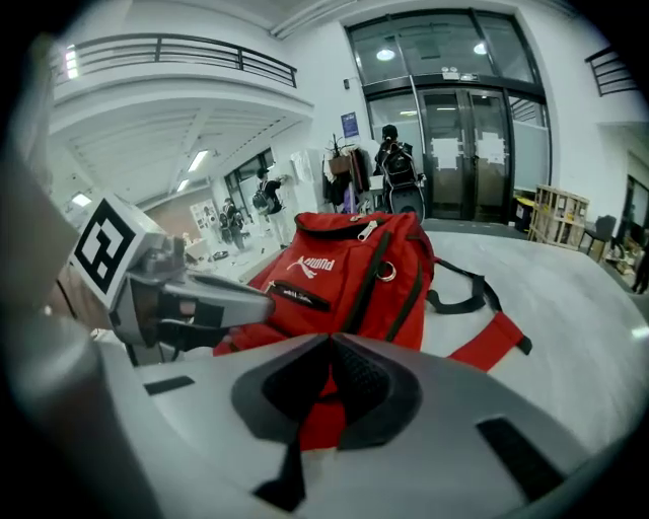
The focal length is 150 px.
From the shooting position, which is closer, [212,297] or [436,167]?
[212,297]

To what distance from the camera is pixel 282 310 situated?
21.9 centimetres

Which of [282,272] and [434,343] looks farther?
[282,272]

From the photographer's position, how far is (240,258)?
316.8 cm

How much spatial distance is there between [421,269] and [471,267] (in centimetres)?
20.3

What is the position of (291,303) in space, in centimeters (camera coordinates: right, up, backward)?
(-5.9, -6.9, -22.2)

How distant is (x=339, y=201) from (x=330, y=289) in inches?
102.22

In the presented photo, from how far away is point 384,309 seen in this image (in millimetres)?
193

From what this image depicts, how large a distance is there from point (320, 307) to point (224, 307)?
127 millimetres

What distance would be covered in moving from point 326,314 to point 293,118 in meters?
3.777

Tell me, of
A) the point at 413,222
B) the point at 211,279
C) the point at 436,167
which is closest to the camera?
the point at 211,279

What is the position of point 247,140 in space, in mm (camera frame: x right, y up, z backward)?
(-2210, 3145, -3185)

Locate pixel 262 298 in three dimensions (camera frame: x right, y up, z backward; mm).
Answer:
(-72, -42, -149)

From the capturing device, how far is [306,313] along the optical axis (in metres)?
0.211

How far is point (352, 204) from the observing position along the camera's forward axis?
2.475 meters

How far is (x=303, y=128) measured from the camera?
8.490ft

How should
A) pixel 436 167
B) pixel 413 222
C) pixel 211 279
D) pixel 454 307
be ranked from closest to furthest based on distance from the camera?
pixel 211 279, pixel 454 307, pixel 413 222, pixel 436 167

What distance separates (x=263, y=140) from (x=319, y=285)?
4.528 meters

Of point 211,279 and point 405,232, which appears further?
point 405,232

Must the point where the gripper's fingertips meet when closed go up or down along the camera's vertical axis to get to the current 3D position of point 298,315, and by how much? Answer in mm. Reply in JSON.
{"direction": "down", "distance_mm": 31}

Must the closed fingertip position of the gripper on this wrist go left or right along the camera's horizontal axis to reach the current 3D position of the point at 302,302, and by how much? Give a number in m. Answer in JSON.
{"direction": "left", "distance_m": 0.035}

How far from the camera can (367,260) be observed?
0.733 ft

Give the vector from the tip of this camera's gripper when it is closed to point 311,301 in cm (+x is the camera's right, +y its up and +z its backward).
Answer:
(-2.1, -1.1, -11.2)

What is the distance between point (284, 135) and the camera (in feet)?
9.312

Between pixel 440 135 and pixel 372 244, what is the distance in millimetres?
3195

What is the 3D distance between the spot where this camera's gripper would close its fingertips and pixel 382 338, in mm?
105

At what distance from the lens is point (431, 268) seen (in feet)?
0.868
